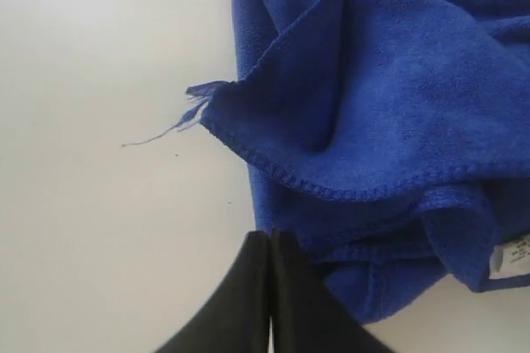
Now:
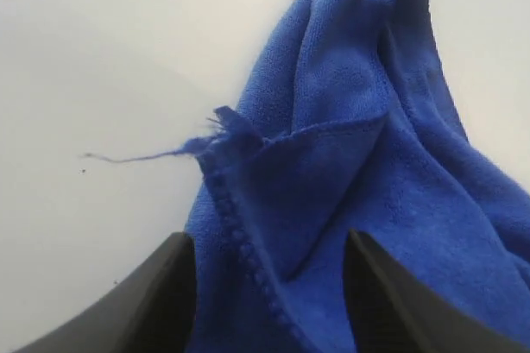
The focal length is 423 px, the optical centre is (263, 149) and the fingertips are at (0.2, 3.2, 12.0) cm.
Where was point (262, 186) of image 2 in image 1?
[260, 108]
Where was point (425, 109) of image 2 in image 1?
out of view
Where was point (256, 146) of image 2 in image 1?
[235, 89]
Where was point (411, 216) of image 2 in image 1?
[392, 51]
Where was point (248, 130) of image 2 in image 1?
[223, 85]
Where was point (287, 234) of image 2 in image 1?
[302, 123]
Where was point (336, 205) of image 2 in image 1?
[335, 79]
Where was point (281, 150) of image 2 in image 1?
[257, 78]
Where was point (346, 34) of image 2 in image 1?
out of view
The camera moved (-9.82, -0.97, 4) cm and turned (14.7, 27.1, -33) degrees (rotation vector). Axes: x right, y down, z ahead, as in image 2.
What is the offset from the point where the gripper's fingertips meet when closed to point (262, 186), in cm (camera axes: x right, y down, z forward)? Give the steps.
Match in image 1: (260, 108)
Lens distortion: small
Corrected for the turn = (260, 108) rotated by (-14.7, -27.1, 33) degrees = (47, 158)
Shift in x = 47 − 262 = -215 px
Pixels from centre = 47 − 263 = -216 px
Depth = (focal length × move right − pixels from centre × move ahead) ÷ shift = (423 × (-9.82) − (-216) × 4) ÷ (-215) = (-4153.86 − (-864)) ÷ (-215) = -3289.86 ÷ (-215) = 15.3 cm
Right of the camera = (x − centre x) × depth ÷ focal length = (262 − 263) × 15.3 ÷ 423 = 0.0 cm
Down from the camera = (y − centre y) × depth ÷ focal length = (186 − 149) × 15.3 ÷ 423 = 1.3 cm
Offset = (right, down, depth) − fingertips = (0.0, 1.3, 15.3) − (0.2, 3.2, 12.0) = (-0.2, -1.9, 3.3) cm
Between the fingers? no
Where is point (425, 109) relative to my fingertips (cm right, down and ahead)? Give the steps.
Match in image 1: out of view, so can't triangulate
Depth ≈ 23.1 cm
Right of the camera = (x − centre x) × depth ÷ focal length = (425 − 263) × 23.1 ÷ 423 = 8.8 cm
Down from the camera = (y − centre y) × depth ÷ focal length = (109 − 149) × 23.1 ÷ 423 = -2.2 cm
Offset = (right, down, depth) − fingertips = (8.8, -2.2, 23.1) − (0.2, 3.2, 12.0) = (8.6, -5.4, 11.1) cm
Between the fingers? no
